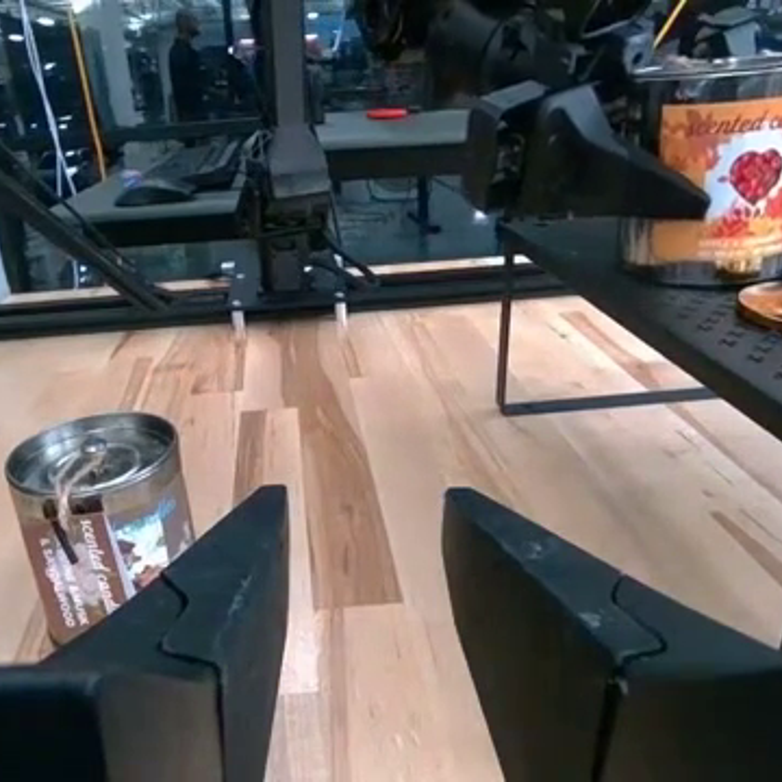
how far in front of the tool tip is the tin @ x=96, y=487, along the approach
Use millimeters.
159 mm.
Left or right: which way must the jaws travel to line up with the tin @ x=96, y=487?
Left.
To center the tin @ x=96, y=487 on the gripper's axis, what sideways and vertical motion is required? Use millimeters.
Left by 94 mm, down by 81 mm.
